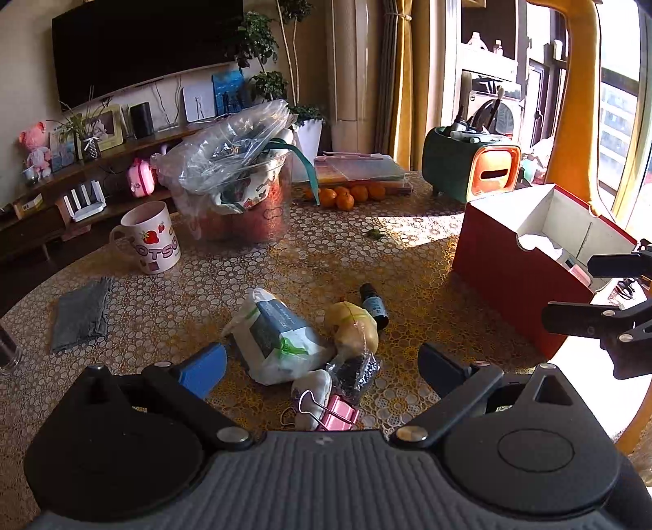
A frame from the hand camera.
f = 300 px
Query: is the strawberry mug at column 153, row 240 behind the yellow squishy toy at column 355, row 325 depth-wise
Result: yes
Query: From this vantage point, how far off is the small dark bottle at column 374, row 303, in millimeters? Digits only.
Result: 344
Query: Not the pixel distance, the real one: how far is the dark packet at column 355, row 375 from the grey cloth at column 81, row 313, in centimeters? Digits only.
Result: 41
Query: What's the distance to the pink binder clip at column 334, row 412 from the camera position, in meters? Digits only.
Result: 0.24
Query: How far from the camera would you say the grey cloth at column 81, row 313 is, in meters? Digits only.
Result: 0.36
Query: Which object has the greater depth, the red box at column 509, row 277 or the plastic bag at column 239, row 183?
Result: plastic bag
